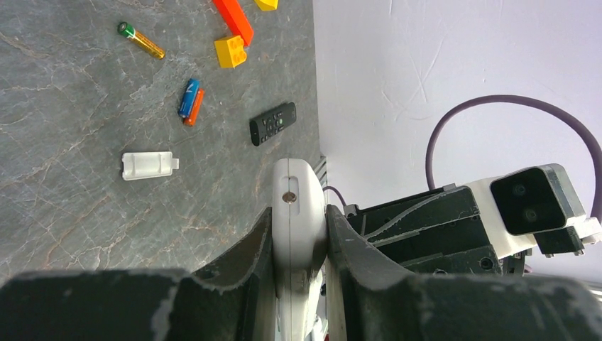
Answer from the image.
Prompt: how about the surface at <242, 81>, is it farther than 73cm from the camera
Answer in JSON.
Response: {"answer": false}

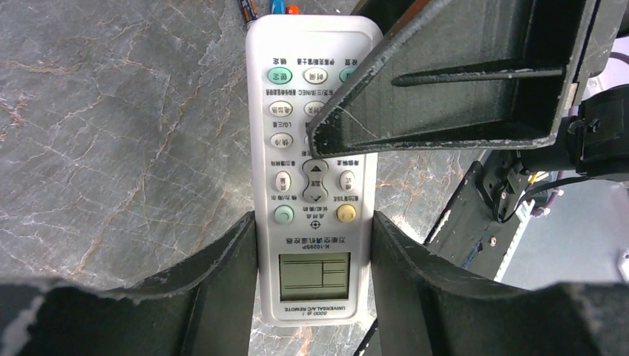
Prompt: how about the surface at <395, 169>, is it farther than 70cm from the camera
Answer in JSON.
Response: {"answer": false}

